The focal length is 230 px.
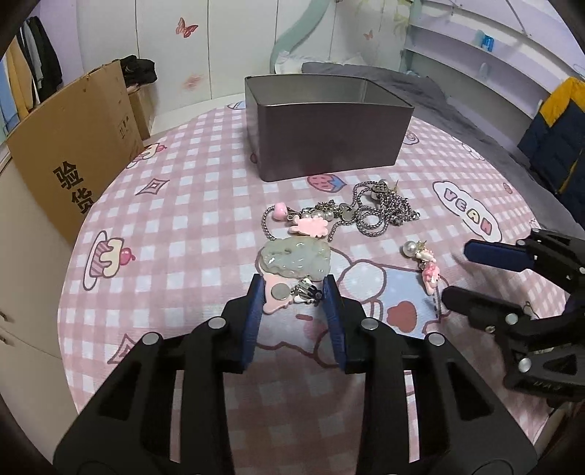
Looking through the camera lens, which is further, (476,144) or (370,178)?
(476,144)

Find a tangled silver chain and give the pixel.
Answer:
(380,212)

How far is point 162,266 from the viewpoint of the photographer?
5.02 inches

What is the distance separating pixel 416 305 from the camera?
0.12m

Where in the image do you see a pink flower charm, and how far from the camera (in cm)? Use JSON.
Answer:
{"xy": [311, 225], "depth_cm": 14.9}

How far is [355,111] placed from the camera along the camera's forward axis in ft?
0.50

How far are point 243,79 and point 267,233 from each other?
4.445 feet

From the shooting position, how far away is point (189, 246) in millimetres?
139

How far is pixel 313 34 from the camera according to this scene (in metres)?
1.04

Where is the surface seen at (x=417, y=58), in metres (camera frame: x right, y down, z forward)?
(1.037, -1.394, 1.287)

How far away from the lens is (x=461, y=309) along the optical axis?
96 millimetres

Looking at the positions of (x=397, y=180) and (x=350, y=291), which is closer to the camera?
(x=350, y=291)

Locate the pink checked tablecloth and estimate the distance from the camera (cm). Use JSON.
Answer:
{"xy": [183, 238], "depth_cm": 14.3}

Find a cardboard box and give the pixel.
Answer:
[73, 146]

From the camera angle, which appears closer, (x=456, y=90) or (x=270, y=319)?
(x=270, y=319)

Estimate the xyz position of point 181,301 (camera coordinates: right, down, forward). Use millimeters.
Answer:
(-65, 44, 115)

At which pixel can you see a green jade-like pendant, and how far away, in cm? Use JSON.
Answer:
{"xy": [294, 258], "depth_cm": 13.5}

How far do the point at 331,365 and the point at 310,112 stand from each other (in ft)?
0.52

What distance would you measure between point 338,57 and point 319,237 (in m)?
1.61

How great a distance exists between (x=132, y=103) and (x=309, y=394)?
3.620 ft

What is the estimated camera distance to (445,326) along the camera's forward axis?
109 millimetres

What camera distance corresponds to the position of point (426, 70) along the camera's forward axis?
1.28 m
